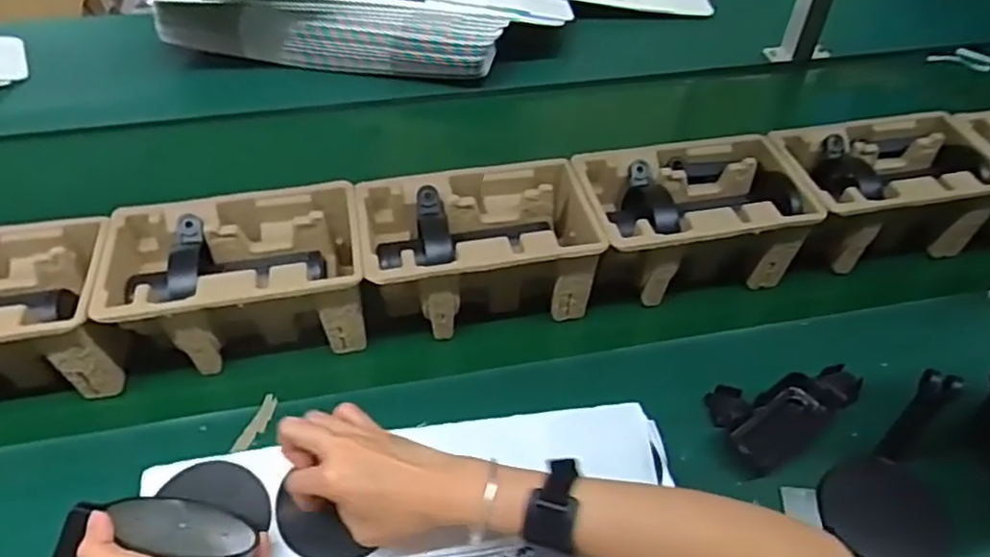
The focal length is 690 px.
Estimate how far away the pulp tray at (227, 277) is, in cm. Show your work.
Edge pixels: (89, 308), (363, 274)
Physical size ≈ 26.6 cm
Apparent size = √((363 - 89)² + (308 - 274)²) = 276 px
Depth = focal length · physical size / apparent size = 690 · 26.6 / 276 = 66.5 cm
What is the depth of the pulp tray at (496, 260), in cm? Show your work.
Edge pixels: (363, 268), (606, 237)
Physical size ≈ 24.7 cm
Apparent size = √((606 - 363)² + (268 - 237)²) = 245 px
Depth = focal length · physical size / apparent size = 690 · 24.7 / 245 = 69.6 cm
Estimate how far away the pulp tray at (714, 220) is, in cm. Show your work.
Edge pixels: (606, 234), (820, 200)
Physical size ≈ 23.1 cm
Apparent size = √((820 - 606)² + (234 - 200)²) = 217 px
Depth = focal length · physical size / apparent size = 690 · 23.1 / 217 = 73.5 cm
